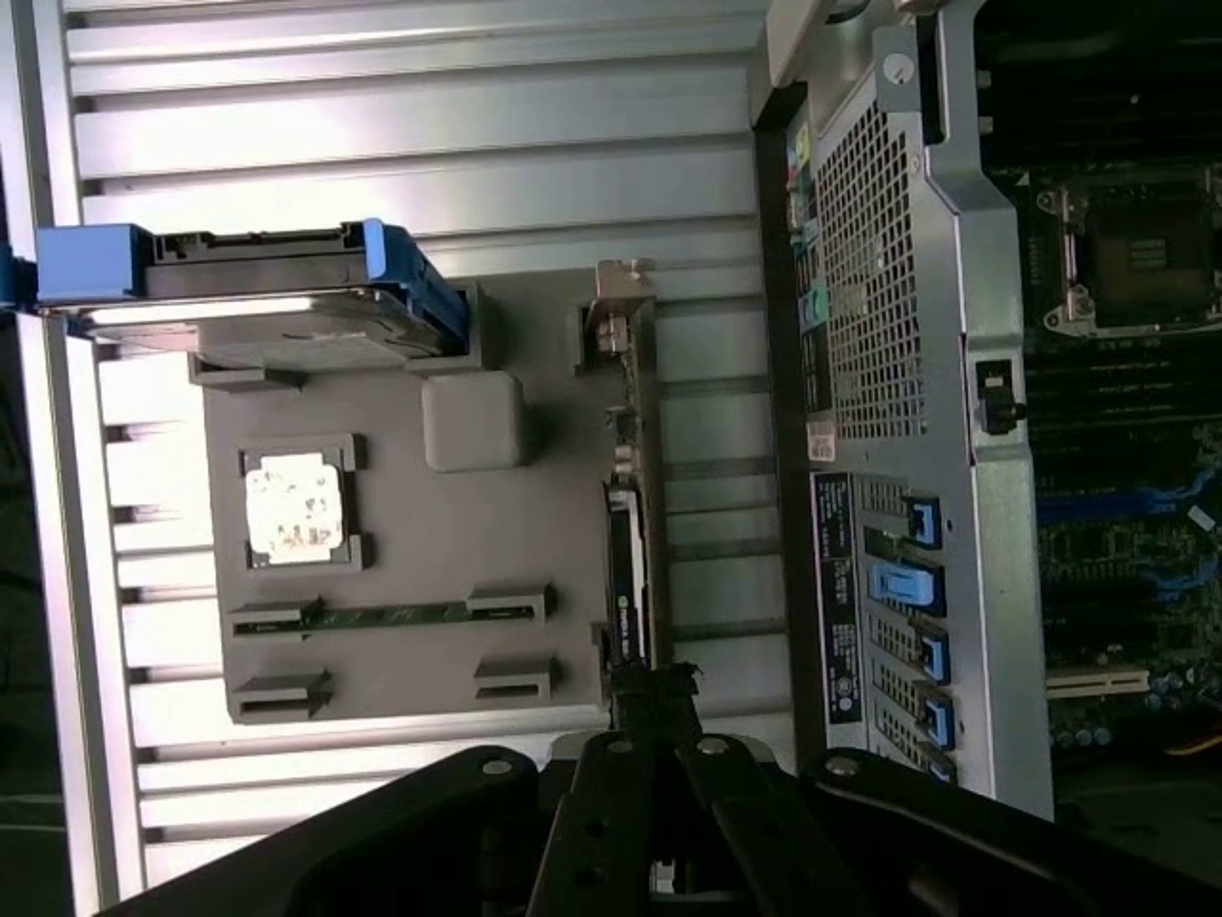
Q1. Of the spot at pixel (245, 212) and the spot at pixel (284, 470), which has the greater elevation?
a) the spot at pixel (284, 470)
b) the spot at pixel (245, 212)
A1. a

